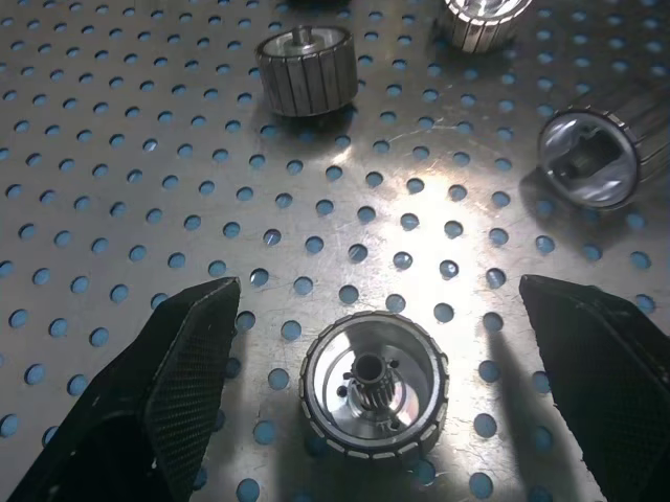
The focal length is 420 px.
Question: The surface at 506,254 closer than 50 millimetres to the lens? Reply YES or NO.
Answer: NO

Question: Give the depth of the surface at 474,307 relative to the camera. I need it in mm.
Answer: ~125 millimetres

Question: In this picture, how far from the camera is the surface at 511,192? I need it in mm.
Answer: ~142 millimetres

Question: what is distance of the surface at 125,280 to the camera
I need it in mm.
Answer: ~134 millimetres

